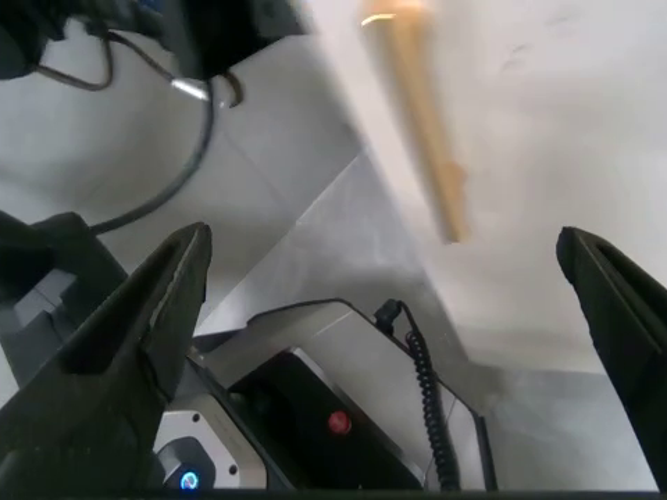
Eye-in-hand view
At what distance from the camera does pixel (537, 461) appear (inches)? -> Approx. 26.2 in
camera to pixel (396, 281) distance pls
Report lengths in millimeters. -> Approx. 897 mm
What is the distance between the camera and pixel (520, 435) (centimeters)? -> Approx. 68.9 cm
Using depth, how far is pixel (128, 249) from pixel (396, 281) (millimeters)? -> Approx. 494 mm
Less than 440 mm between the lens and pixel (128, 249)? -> No
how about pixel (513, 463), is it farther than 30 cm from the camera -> Yes
